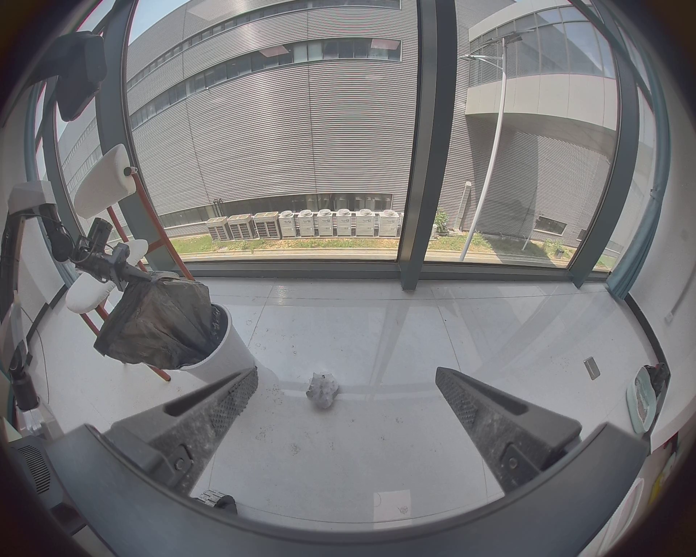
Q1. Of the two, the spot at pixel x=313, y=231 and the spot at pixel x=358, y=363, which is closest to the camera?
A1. the spot at pixel x=358, y=363

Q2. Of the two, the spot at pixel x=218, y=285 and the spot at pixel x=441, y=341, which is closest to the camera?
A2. the spot at pixel x=441, y=341

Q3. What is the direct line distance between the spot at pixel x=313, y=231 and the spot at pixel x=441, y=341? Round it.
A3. ~55 cm

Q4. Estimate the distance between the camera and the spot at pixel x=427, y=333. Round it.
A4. ~52 cm

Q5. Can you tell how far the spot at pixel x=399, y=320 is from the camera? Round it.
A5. ~56 cm

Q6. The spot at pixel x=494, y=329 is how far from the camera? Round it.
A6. ~50 cm

